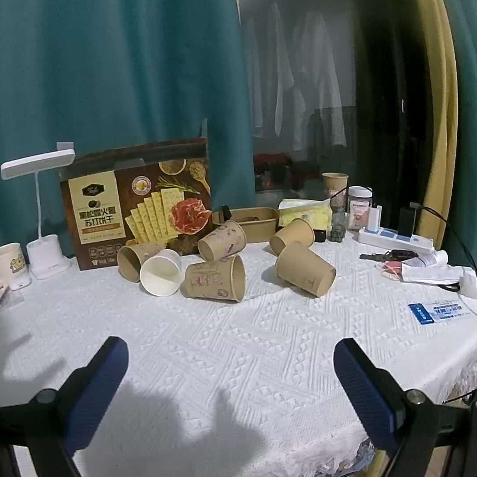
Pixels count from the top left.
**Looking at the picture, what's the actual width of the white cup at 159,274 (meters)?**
0.073 meters

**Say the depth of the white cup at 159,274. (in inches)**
18.2 inches

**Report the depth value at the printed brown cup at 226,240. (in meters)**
0.561 meters

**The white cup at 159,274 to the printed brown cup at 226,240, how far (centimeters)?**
16.6 centimeters

